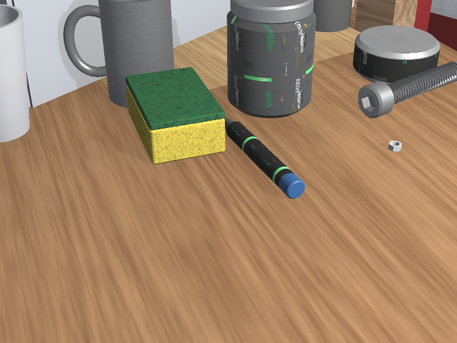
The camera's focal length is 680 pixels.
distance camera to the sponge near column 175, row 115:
55.0 centimetres
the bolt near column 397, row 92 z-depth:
62.4 centimetres
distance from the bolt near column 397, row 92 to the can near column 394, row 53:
5.9 centimetres
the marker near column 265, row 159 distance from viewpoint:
53.8 centimetres
